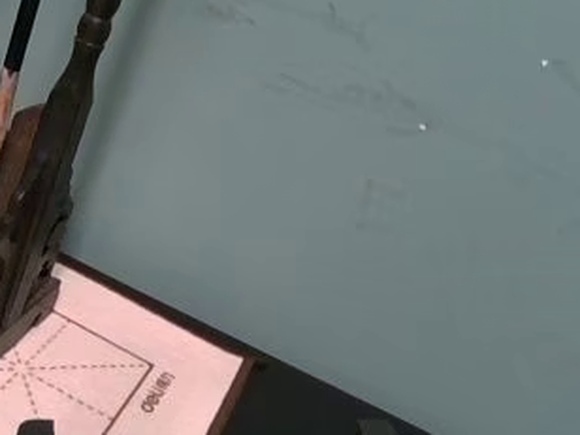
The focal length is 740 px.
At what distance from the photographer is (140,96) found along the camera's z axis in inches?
15.90

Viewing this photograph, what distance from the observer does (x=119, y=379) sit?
359 millimetres

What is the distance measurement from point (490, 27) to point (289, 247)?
0.15m

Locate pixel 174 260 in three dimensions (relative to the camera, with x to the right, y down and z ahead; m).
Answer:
(-0.069, 0.026, 0.435)

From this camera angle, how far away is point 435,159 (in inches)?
15.56

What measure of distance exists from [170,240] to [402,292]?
0.437 feet

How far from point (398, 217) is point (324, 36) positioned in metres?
0.10

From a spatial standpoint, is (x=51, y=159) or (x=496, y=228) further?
(x=496, y=228)

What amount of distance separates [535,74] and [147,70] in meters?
0.20

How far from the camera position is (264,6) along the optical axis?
0.38 meters

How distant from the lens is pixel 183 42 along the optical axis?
39.1 centimetres

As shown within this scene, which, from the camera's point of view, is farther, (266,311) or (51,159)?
(266,311)

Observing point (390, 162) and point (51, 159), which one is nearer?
point (51, 159)

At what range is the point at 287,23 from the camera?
1.254 ft

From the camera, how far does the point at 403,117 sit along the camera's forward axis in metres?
0.39

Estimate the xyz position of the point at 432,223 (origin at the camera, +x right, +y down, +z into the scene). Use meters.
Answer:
(0.073, 0.003, 0.406)

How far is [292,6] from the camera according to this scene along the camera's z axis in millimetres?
379

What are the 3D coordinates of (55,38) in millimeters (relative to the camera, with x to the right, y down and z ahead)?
(-130, -100, 399)

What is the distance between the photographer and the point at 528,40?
0.37 m

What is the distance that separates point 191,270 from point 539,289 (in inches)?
7.40
